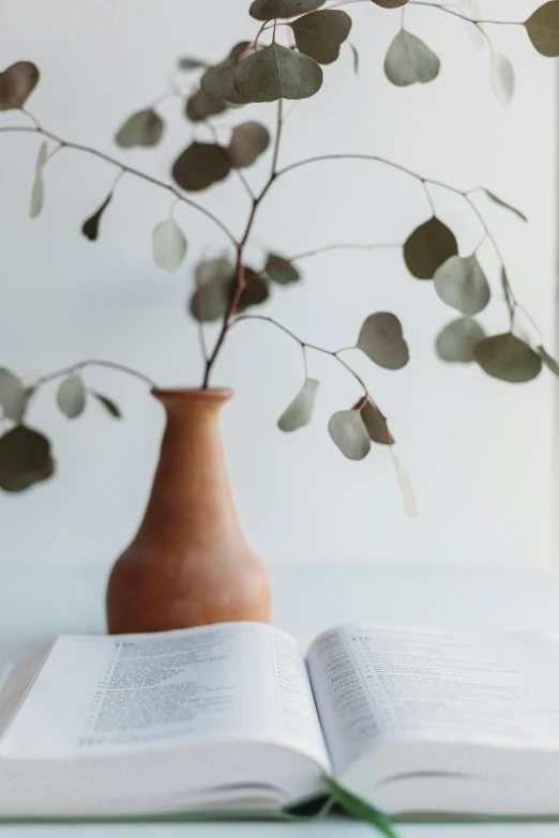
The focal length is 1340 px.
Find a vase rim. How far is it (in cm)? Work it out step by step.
Location: (192, 394)
Edge pixels: (151, 393), (232, 394)
Apparent size = √((232 - 151)² + (394 - 393)²) = 81 px
Real size ≈ 6.2 cm
Distance from the camera = focal length × real size / apparent size = 1340 × 6.2 / 81 = 102.6 cm
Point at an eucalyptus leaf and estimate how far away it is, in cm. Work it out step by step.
Location: (277, 75)
Edge pixels: (235, 76), (321, 74)
Apparent size = √((321 - 235)² + (76 - 74)²) = 86 px
Real size ≈ 5.7 cm
Distance from the camera = focal length × real size / apparent size = 1340 × 5.7 / 86 = 88.8 cm
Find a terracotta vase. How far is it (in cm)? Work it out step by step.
Location: (189, 533)
Edge pixels: (182, 627), (197, 390)
Apparent size = √((197 - 182)² + (627 - 390)²) = 237 px
Real size ≈ 18.2 cm
Distance from the camera = focal length × real size / apparent size = 1340 × 18.2 / 237 = 102.9 cm
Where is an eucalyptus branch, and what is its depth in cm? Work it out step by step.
Location: (241, 252)
Edge pixels: (205, 389), (282, 100)
Apparent size = √((282 - 205)² + (389 - 100)²) = 299 px
Real size ≈ 23.3 cm
Distance from the camera = focal length × real size / apparent size = 1340 × 23.3 / 299 = 104.4 cm
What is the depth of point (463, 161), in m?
1.35
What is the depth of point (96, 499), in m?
1.35
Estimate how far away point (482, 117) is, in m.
1.35
